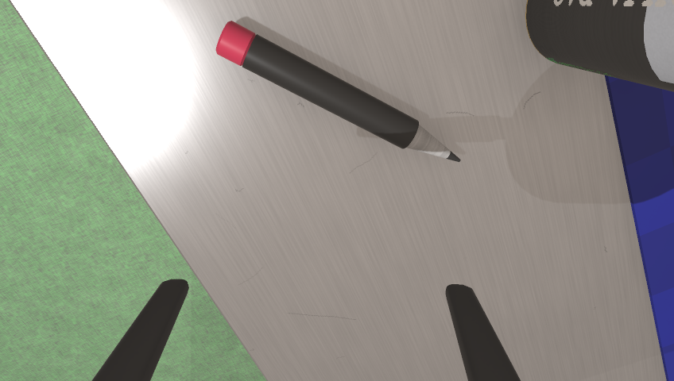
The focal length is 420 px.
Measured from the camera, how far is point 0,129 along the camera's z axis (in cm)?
108.9

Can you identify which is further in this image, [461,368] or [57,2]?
[461,368]

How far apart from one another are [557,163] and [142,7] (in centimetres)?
21.6

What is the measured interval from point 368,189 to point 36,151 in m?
1.215

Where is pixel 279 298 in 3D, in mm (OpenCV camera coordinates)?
(-34, 64, 249)

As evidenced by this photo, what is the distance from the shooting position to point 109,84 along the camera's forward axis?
0.636 feet

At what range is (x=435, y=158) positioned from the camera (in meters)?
0.218

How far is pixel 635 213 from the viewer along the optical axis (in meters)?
0.236

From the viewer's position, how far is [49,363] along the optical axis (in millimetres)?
1412

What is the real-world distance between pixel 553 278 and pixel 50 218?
1339 mm

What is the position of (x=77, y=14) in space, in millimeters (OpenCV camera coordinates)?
(-112, -76, 181)

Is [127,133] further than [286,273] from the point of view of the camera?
No

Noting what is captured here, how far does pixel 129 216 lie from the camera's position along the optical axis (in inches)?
47.64

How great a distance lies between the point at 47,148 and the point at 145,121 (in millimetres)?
1141

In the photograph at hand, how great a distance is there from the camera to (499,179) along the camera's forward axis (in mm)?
225

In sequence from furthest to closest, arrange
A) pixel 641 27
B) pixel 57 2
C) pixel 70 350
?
pixel 70 350
pixel 57 2
pixel 641 27

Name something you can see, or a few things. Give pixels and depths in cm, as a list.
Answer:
- marker (326,90): 18.5 cm

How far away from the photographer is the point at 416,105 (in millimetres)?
206
